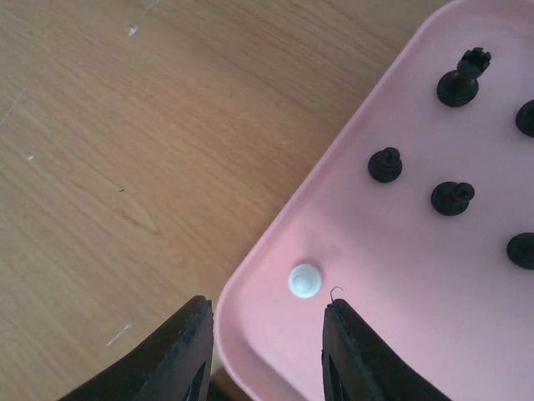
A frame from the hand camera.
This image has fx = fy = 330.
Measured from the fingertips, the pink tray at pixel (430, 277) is 0.09 m away.
